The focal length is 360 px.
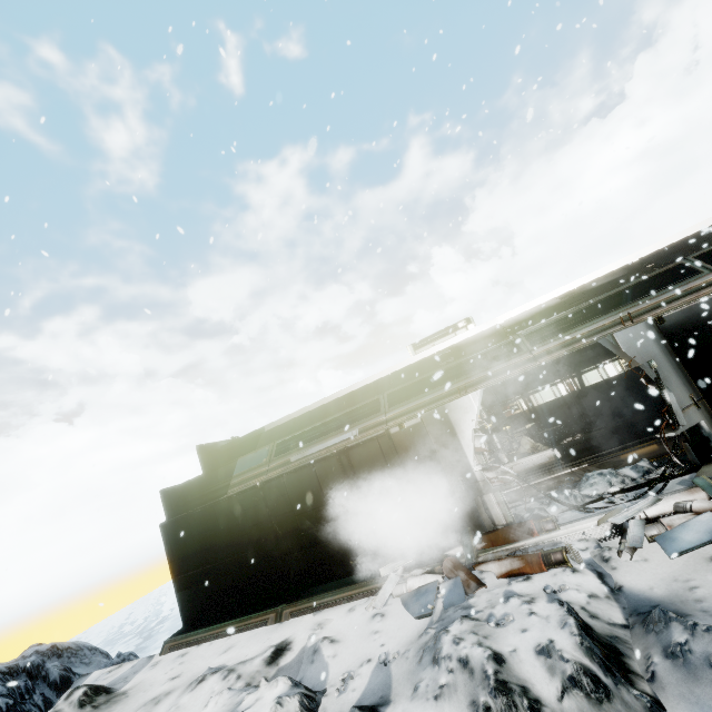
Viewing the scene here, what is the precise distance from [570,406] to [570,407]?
0.04 m

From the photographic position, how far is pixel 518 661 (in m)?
3.69

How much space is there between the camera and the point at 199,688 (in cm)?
612

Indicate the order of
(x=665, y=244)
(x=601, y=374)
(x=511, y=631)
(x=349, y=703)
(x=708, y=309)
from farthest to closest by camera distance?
(x=601, y=374) > (x=665, y=244) > (x=708, y=309) > (x=349, y=703) > (x=511, y=631)

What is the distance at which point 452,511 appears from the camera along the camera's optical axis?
7.67 m

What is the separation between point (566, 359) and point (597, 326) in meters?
7.91

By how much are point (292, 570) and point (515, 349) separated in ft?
32.3

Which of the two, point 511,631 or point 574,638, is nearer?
point 574,638

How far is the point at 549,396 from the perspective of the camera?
14.5m

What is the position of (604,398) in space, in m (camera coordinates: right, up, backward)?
(9.70, -1.67, -13.88)

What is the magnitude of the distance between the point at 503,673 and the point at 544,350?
585cm

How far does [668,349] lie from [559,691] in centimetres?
589

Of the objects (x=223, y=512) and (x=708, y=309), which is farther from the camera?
(x=223, y=512)

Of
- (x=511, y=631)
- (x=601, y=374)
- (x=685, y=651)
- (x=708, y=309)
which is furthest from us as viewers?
(x=601, y=374)

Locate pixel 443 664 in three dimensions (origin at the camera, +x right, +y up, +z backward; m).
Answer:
(0.97, -3.43, -3.96)

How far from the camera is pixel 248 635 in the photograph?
770 cm

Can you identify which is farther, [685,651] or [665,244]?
[665,244]

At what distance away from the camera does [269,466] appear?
967cm

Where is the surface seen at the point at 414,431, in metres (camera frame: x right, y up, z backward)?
(1.33, -1.71, -8.12)

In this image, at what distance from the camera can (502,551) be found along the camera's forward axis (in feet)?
20.8

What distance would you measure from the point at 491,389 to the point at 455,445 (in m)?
8.44

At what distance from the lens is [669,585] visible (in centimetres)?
443

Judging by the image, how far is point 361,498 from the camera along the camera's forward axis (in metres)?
8.17
